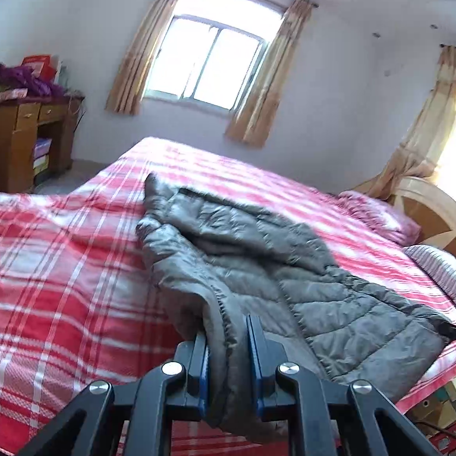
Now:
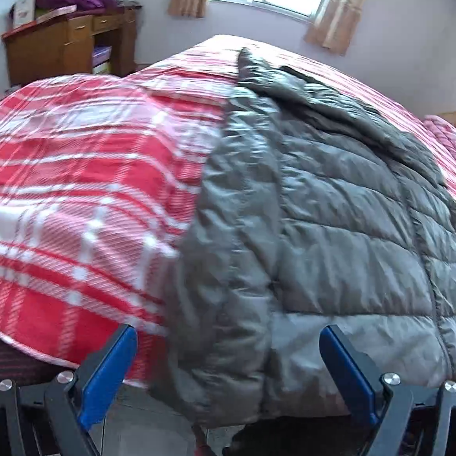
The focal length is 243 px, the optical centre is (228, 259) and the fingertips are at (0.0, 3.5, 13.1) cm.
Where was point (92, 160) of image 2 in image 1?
[29, 317]
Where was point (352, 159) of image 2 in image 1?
[234, 275]
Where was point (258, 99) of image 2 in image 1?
[159, 235]
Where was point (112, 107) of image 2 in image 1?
[41, 255]
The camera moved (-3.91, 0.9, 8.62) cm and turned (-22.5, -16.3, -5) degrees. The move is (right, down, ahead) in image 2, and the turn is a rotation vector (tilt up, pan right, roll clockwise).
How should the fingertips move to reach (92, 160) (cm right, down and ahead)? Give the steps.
In image 1: (29, 317)
Lens distortion: too large to triangulate
Estimated depth ≈ 17.1 cm
Right of the camera ≈ -11.6 cm
Down from the camera ≈ -8.4 cm
From the fingertips = (right, down, depth) - fingertips = (-11.6, -8.4, 17.1) - (0.0, 3.5, 13.1) = (-11.6, -11.9, 4.0) cm
Between the fingers? no
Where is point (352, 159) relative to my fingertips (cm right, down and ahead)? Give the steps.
In image 1: (234, 275)
Lens distortion: too large to triangulate
Estimated depth ≈ 25.1 cm
Right of the camera ≈ 15.1 cm
Down from the camera ≈ -12.2 cm
From the fingertips = (right, down, depth) - fingertips = (15.1, -12.2, 25.1) - (0.0, 3.5, 13.1) = (15.1, -15.7, 12.0) cm
Between the fingers? no
